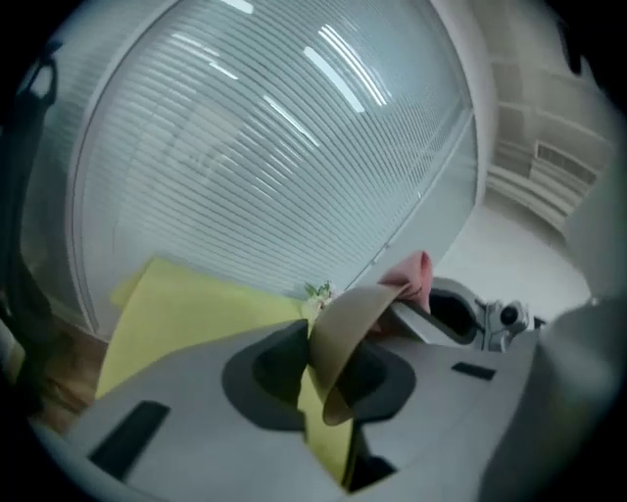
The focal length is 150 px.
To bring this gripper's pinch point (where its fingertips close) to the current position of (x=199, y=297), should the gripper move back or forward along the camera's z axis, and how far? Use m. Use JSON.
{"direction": "forward", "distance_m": 0.195}

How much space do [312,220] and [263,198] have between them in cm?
16.4

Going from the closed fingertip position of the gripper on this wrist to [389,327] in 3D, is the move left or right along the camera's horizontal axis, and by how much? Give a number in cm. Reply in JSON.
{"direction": "right", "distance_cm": 5.1}

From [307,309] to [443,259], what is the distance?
1.561 metres

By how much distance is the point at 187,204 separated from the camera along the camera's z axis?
0.289m

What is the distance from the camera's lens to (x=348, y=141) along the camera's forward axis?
1.208 feet

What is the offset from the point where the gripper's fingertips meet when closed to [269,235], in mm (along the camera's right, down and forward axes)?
(-139, -96, 318)

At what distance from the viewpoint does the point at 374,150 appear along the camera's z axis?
16.26 inches

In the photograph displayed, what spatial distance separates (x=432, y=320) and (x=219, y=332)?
0.378 m

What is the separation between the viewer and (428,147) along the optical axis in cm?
48.7

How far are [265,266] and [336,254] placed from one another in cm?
27.2

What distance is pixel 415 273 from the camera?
8.2 centimetres

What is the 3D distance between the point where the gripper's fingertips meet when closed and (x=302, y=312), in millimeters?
460

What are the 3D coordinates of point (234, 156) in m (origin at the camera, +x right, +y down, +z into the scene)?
(-0.183, -0.216, 0.284)

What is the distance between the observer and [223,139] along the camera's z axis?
0.831ft

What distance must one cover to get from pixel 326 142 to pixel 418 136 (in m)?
0.439

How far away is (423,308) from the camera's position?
0.097 metres

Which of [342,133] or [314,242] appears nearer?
[342,133]

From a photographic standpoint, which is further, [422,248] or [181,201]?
[422,248]

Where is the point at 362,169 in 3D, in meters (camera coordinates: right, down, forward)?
(0.160, -0.265, 0.436)

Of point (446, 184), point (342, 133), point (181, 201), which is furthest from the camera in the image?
point (446, 184)

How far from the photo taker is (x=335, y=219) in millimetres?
494

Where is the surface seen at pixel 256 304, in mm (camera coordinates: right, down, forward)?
(-179, 169, 427)

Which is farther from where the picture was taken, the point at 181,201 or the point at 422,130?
the point at 422,130

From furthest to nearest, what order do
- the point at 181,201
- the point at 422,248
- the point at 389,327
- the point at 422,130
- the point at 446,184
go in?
the point at 422,248 > the point at 446,184 > the point at 422,130 > the point at 181,201 > the point at 389,327

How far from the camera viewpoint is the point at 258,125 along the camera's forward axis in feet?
0.873

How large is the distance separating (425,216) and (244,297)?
960 millimetres
